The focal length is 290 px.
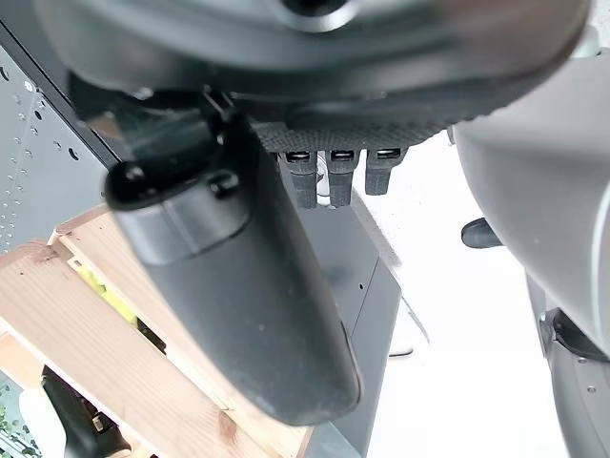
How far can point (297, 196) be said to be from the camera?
0.589 ft

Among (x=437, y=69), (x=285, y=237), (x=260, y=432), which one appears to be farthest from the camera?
(x=260, y=432)

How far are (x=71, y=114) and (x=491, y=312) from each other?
850 mm

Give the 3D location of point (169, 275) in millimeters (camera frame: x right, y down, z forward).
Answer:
(-29, 8, 62)

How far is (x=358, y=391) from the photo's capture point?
105 millimetres

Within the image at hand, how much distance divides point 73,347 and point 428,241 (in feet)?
2.07

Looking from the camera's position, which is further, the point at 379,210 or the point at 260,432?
the point at 379,210

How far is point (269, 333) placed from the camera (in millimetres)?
74

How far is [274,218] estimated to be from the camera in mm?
67

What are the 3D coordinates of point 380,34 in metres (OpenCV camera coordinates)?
(0.011, -0.028, 0.040)

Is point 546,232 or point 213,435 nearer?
point 546,232

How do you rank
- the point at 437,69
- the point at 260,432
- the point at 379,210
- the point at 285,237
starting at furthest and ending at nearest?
the point at 379,210 > the point at 260,432 > the point at 285,237 > the point at 437,69

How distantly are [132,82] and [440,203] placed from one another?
2.056 feet

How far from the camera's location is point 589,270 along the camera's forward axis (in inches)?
3.94

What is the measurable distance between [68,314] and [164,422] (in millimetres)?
138

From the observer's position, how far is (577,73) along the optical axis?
0.463 ft

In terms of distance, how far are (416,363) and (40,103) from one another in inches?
39.04

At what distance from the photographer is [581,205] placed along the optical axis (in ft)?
0.35

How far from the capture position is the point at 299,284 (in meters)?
0.07

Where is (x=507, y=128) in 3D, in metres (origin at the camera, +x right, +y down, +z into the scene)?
(0.112, -0.059, 0.156)

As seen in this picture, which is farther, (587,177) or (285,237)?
(587,177)

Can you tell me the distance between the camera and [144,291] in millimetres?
308

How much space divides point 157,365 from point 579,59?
1.309 ft
